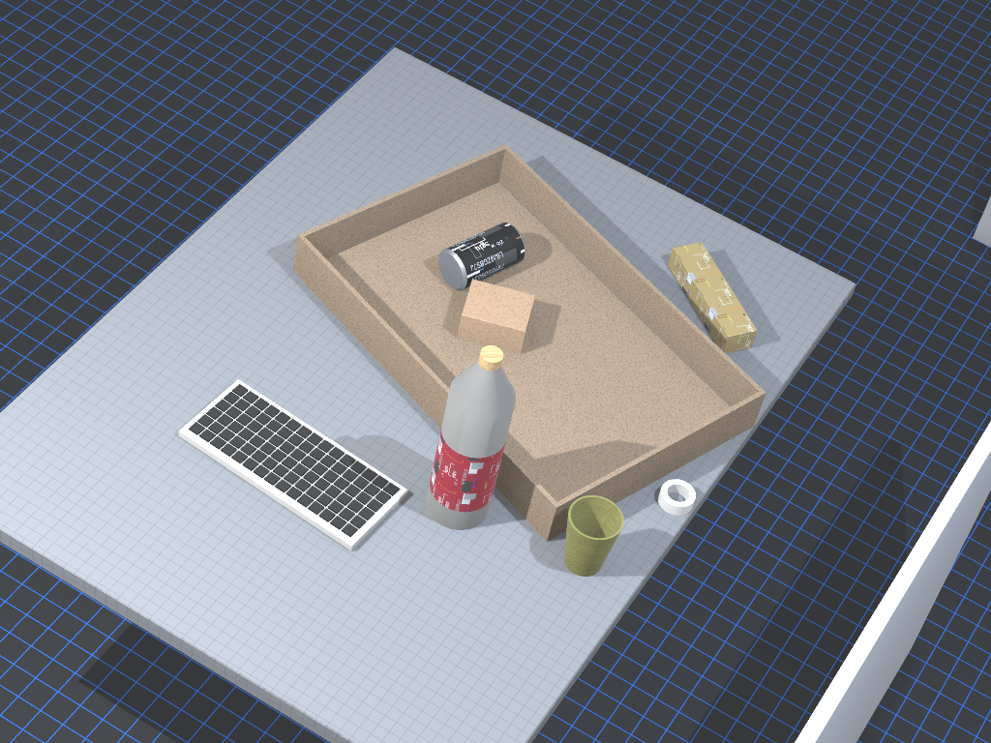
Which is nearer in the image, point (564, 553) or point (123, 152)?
point (564, 553)

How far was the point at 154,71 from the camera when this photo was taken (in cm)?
473.4

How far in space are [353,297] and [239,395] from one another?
22.7 centimetres

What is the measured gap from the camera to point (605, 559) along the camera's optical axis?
3.086m

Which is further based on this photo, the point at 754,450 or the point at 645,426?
the point at 754,450

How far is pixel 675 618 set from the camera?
398.8 centimetres

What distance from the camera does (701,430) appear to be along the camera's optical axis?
3.218 metres

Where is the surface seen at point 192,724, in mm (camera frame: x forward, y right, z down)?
(3691, -492, 572)

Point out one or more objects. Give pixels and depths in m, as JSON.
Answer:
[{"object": "bottle", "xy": [471, 443], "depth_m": 2.984}]

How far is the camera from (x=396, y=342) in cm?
324.0

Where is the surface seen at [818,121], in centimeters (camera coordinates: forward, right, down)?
(496.1, 70.3, -54.5)

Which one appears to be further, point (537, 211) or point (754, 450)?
point (754, 450)

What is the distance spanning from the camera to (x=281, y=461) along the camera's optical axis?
123.27 inches

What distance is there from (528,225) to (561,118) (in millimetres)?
1335

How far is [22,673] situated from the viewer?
12.156 ft

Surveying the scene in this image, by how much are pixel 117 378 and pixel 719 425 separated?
0.854 meters

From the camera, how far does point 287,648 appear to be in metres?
2.943

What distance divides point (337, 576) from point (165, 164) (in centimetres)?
172.6
